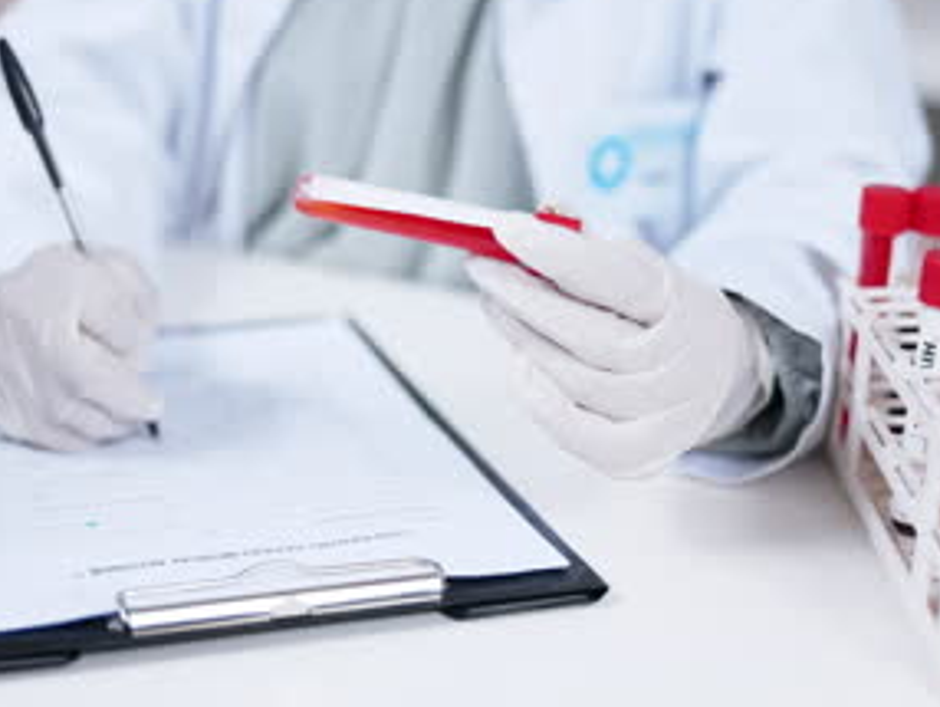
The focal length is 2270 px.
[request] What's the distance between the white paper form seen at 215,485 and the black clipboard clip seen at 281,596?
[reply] 3.7 inches
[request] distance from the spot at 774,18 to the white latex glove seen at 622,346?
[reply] 11.5 inches
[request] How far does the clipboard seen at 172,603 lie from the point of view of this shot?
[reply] 28.2 inches
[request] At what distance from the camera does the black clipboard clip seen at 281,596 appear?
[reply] 28.6 inches
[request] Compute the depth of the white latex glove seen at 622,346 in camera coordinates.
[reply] 30.7 inches
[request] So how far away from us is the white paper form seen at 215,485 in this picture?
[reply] 31.9 inches
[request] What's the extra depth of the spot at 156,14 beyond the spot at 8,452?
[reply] 10.4 inches
